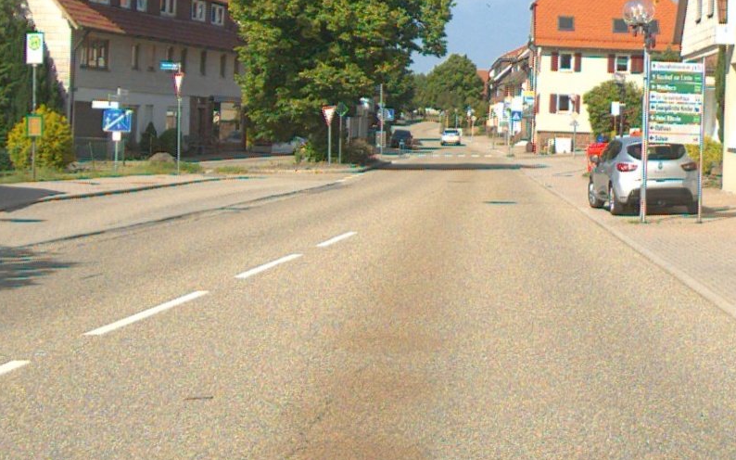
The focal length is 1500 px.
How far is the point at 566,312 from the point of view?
13323mm

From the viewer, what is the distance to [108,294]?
15.1 m

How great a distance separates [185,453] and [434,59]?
57.9 meters

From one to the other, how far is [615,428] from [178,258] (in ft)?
38.8

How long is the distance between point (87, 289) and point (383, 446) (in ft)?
27.4

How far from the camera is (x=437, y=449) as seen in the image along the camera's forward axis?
768 centimetres

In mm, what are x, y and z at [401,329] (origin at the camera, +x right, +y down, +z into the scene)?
(279, 763, 12143)

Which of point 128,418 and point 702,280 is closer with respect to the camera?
point 128,418

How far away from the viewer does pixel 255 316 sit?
515 inches

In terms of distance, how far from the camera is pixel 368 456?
7453mm

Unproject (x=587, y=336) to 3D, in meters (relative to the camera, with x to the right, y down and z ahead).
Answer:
(1.71, 0.79, 11.67)

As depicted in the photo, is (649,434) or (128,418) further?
(128,418)

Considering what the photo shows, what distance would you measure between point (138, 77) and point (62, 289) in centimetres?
5813

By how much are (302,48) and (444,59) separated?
6568 mm

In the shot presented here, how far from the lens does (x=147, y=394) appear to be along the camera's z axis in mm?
9280

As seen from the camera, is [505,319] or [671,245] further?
[671,245]

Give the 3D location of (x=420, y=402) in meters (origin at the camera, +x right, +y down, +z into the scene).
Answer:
(0.31, 0.96, 8.88)

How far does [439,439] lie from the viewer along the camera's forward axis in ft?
25.8

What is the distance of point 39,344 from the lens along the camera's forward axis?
1145 cm

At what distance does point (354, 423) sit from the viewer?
841cm

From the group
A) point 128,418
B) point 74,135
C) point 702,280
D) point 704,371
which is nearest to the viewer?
point 128,418

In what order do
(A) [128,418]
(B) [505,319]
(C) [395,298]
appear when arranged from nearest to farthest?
(A) [128,418]
(B) [505,319]
(C) [395,298]

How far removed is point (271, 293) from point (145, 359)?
4408 millimetres
